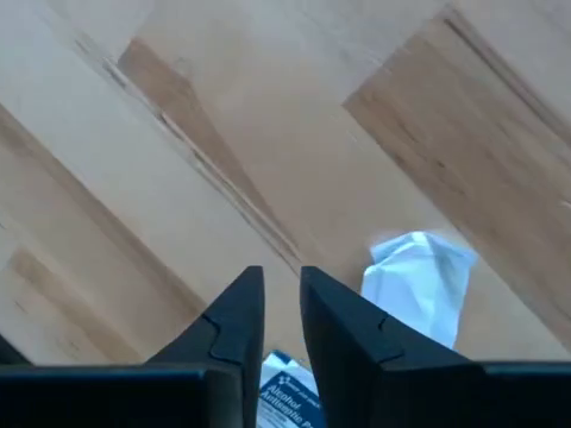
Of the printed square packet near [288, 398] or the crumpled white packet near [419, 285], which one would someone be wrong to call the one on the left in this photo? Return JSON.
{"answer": "the crumpled white packet"}
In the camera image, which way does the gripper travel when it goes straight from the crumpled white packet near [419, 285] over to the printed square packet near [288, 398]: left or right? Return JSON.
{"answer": "left"}
